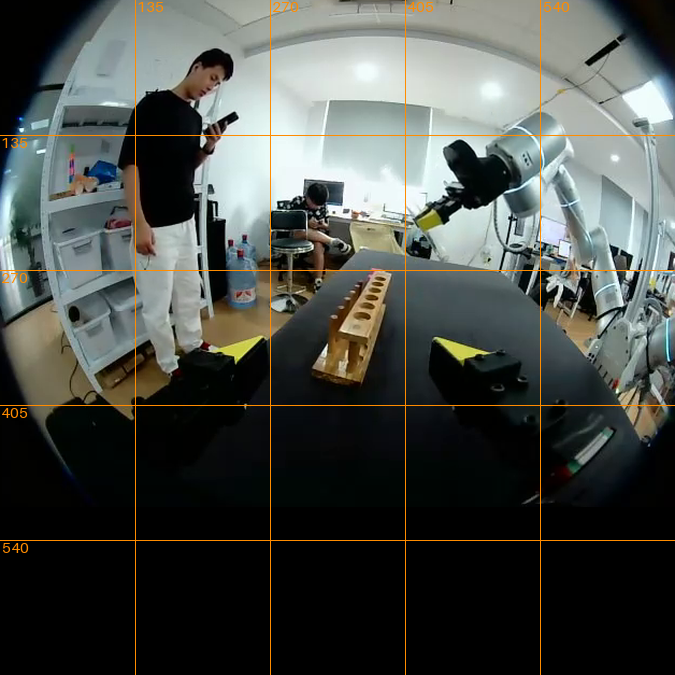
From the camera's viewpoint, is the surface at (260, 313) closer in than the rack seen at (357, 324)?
No
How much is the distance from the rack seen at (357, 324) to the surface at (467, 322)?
Roughly 331 mm
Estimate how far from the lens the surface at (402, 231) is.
Roughly 2408 mm
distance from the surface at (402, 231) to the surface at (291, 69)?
Roughly 2261 mm
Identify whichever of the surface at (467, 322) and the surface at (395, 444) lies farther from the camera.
The surface at (467, 322)
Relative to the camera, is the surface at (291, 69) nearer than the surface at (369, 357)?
No
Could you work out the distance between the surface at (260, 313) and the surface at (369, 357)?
Roughly 1635 mm
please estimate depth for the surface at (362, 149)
Roughly 2865 mm
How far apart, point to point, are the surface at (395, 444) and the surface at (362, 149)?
Roughly 3163 mm
